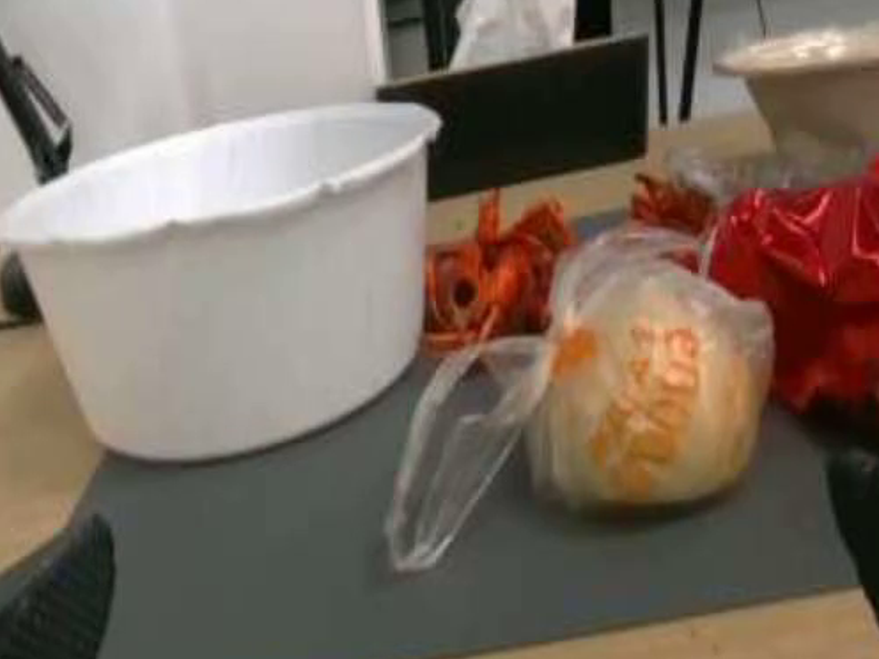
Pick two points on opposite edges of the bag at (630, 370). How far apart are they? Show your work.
Physical size ≈ 12.6 cm
Opposite edges: (410, 427), (772, 334)
Apparent size = √((772 - 410)² + (427 - 334)²) = 374 px
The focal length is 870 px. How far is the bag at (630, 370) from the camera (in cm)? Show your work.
Depth = focal length × physical size / apparent size = 870 × 12.6 / 374 = 29.3 cm
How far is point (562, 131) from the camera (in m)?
0.719
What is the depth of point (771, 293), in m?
0.338
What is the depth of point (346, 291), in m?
0.381
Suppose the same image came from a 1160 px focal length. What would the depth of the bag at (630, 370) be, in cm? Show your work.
Depth = focal length × physical size / apparent size = 1160 × 12.6 / 374 = 39.1 cm
